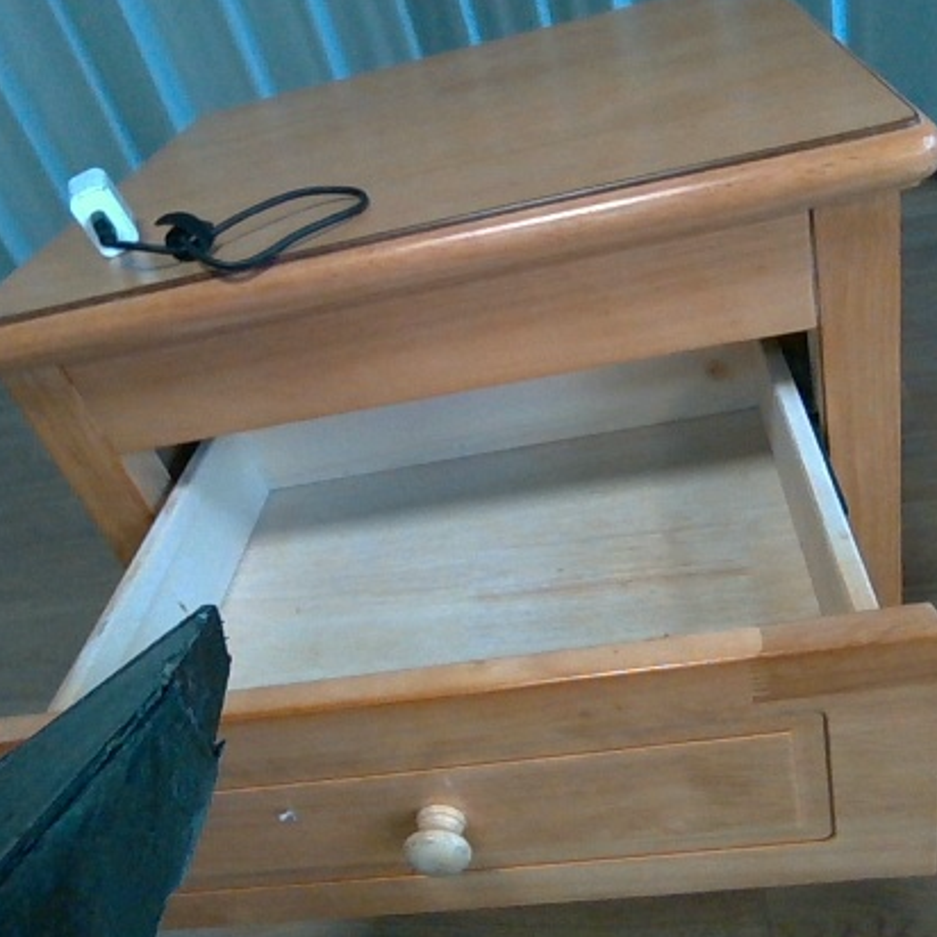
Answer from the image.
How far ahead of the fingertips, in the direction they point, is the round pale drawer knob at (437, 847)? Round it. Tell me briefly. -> Still 13 centimetres.
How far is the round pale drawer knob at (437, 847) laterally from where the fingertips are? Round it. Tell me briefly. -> For the round pale drawer knob at (437, 847): 3 centimetres left.
